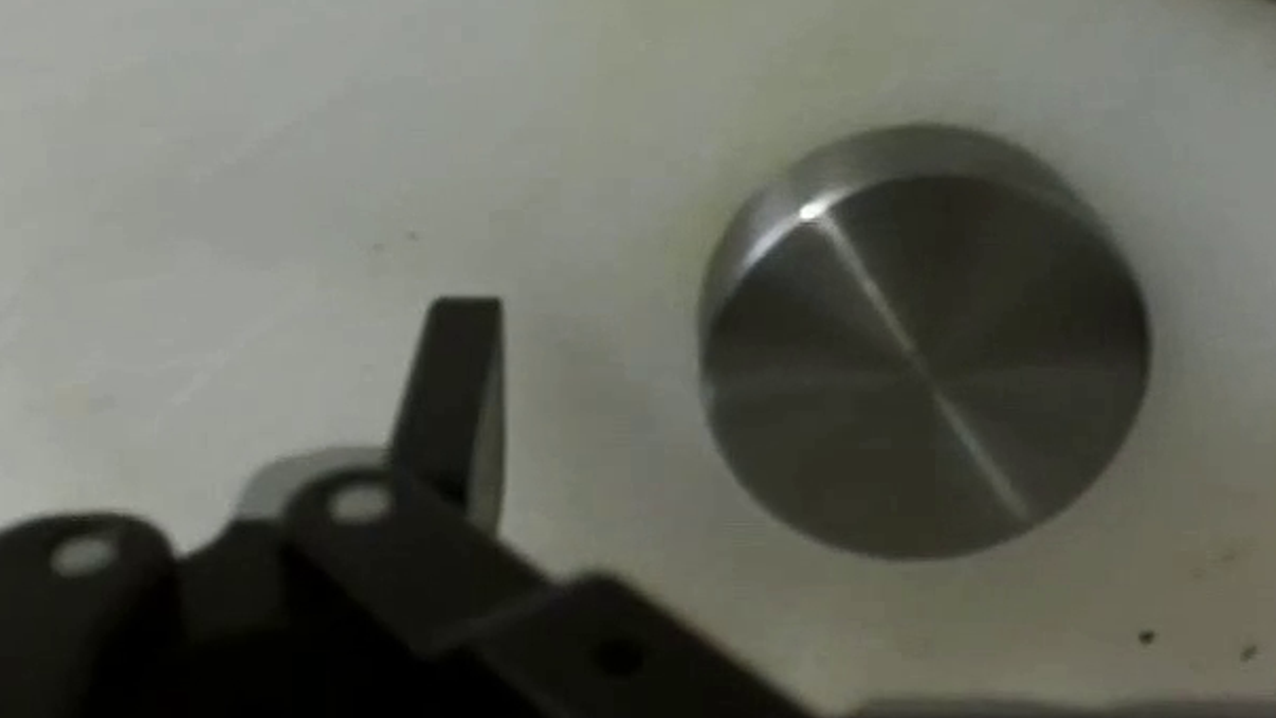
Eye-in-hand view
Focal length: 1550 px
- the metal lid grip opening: 43 millimetres
